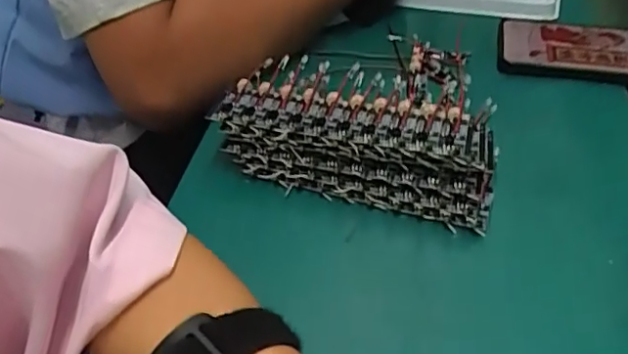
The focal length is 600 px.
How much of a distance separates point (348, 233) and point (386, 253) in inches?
1.03

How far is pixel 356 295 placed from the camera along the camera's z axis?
0.37 metres

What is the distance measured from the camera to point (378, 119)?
0.38 metres

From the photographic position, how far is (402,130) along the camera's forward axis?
0.36 metres

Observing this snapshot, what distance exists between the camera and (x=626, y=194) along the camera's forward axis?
14.73 inches

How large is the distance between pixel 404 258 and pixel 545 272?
0.08 meters

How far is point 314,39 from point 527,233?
28.1 centimetres

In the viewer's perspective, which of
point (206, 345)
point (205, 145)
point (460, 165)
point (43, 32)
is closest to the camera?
point (206, 345)

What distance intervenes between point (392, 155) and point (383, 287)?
81 mm

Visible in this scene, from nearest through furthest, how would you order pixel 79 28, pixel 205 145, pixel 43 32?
1. pixel 205 145
2. pixel 79 28
3. pixel 43 32

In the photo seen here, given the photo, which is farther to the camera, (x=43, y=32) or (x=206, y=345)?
(x=43, y=32)

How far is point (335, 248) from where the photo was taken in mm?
369

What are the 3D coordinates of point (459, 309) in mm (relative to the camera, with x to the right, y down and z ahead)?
(87, 80, 360)

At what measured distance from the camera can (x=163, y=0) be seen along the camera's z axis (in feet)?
1.45

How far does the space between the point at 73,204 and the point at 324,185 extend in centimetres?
17.8

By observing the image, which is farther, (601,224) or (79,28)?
(79,28)

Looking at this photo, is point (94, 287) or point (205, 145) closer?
point (94, 287)

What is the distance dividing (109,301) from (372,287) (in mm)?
182

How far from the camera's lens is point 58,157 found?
228 millimetres

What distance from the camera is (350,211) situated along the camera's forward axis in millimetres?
372

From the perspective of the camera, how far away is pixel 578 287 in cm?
33.6

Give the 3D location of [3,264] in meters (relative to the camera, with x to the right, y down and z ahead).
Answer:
(-0.102, 0.029, 0.197)

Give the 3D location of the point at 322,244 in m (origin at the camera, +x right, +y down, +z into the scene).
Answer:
(0.005, 0.042, 0.370)
